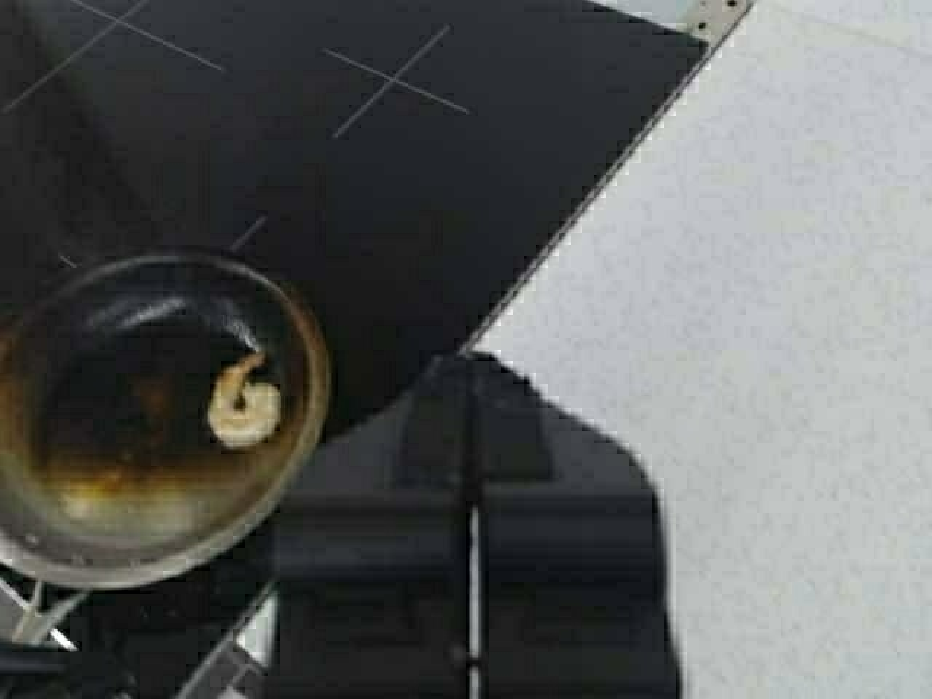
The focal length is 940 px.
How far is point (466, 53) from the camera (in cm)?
66.1
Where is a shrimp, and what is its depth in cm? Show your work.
Location: (248, 425)
Edges: (207, 418), (276, 390)
Span in the image = √((276 − 207)² + (418 − 390)²) = 74 px
Physical span ≈ 3.9 cm
Distance = focal length × physical span ÷ span in the image = 940 × 3.9 ÷ 74 = 49.5 cm
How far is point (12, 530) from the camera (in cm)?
46.5
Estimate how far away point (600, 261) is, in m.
0.560
